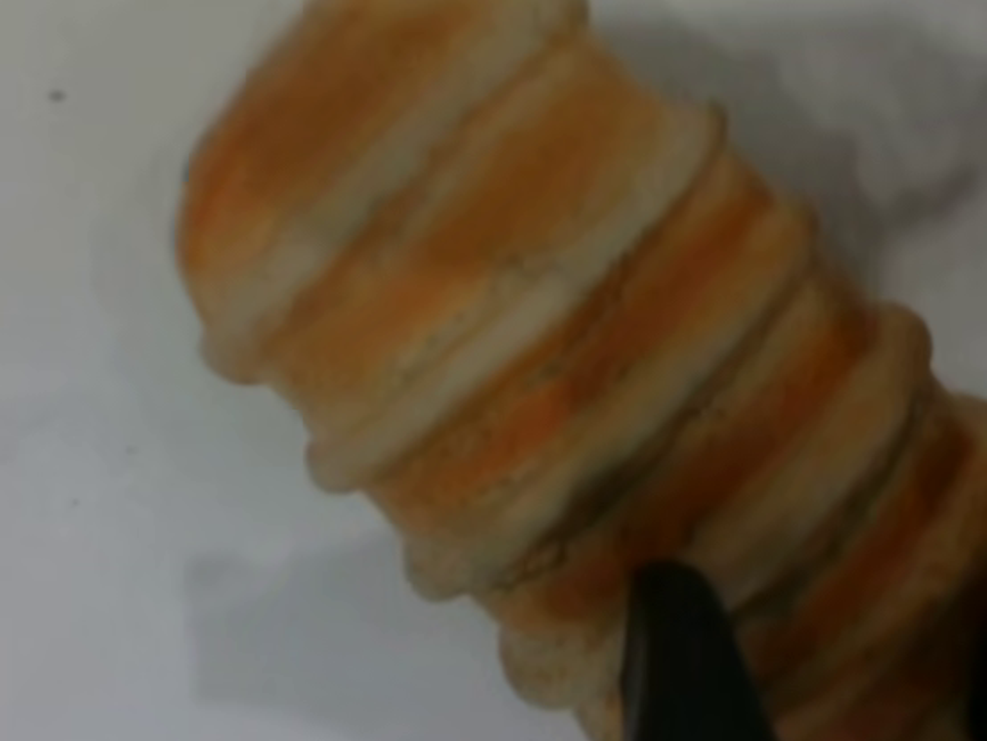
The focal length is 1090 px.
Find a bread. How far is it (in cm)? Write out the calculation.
Position in the image: (549, 328)
Opposite edges: (438, 597), (816, 235)
Size in pixels = sqrt((816 - 438)^2 + (597 - 235)^2) = 523 px
Real size ≈ 5.9 cm
Depth = focal length * real size / size in pixels = 1090 * 5.9 / 523 = 12.3 cm
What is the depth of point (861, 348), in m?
0.124
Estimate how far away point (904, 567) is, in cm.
12.3
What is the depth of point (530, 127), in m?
0.119
